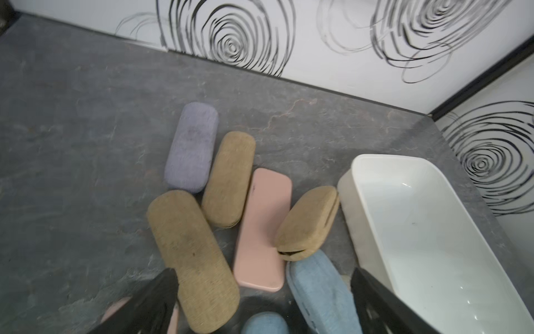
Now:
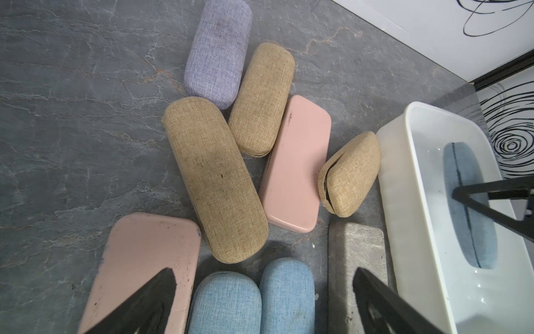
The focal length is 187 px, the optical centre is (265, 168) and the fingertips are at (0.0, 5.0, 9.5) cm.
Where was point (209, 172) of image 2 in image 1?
[182, 253]
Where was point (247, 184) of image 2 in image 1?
[217, 256]
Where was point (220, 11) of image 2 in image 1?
[191, 121]
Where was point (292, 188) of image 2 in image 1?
[258, 252]
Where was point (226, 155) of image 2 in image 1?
[197, 235]
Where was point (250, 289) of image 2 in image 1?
out of view
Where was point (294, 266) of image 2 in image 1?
[267, 321]
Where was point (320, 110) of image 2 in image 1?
[280, 175]
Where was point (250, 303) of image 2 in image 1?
out of view
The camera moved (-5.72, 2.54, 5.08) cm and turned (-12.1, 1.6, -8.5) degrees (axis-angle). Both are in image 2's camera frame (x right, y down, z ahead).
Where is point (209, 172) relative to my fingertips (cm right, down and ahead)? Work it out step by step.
Match in image 1: (182, 253)
Lens distortion: small
Corrected for the turn = (182, 253) rotated by (12.1, -1.6, 8.5) degrees = (173, 197)
Disparity in x = 173 - 209 = -36 px
Pixels from centre = 173 - 265 = -92 px
Depth = (focal length * move right - pixels from centre * move ahead) / disparity = (187 * (-5.72) - (-92) * 5.08) / (-36) = (-1069.64 - (-467.36)) / (-36) = -602.28 / (-36) = 16.7 cm
Right of the camera = (x - centre x) * depth / focal length = (209 - 265) * 16.7 / 187 = -5.0 cm
Down from the camera = (y - centre y) * depth / focal length = (172 - 168) * 16.7 / 187 = 0.4 cm
Offset = (right, down, depth) - fingertips = (-5.0, 0.4, 16.7) - (0.0, 5.0, 9.5) = (-5.0, -4.6, 7.2) cm
Between the fingers? no
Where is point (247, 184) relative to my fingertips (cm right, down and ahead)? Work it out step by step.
Match in image 1: (217, 256)
Lens distortion: small
Corrected for the turn = (217, 256) rotated by (12.1, -1.6, 8.5) degrees = (206, 204)
Disparity in x = 206 - 247 = -41 px
Pixels from centre = 206 - 265 = -59 px
Depth = (focal length * move right - pixels from centre * move ahead) / disparity = (187 * (-5.72) - (-59) * 5.08) / (-41) = (-1069.64 - (-299.72)) / (-41) = -769.92 / (-41) = 18.8 cm
Right of the camera ~ -1.7 cm
Down from the camera ~ 1.5 cm
Offset = (right, down, depth) - fingertips = (-1.7, 1.5, 18.8) - (0.0, 5.0, 9.5) = (-1.7, -3.5, 9.3) cm
Between the fingers? no
